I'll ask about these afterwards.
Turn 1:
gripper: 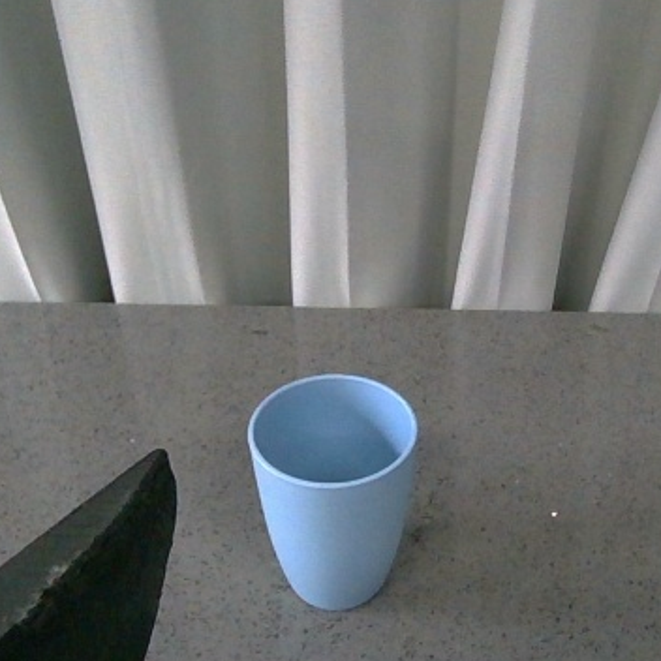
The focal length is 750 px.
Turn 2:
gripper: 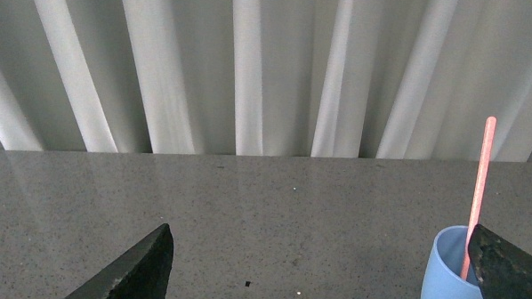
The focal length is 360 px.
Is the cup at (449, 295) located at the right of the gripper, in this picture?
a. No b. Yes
b. Yes
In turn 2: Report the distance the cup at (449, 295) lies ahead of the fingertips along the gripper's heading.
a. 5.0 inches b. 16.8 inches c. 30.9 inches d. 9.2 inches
a. 5.0 inches
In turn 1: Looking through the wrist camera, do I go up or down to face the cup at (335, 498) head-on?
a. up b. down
b. down
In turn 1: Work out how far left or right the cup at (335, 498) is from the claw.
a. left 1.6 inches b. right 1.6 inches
a. left 1.6 inches
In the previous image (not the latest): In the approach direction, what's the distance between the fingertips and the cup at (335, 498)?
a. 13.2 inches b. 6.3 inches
b. 6.3 inches
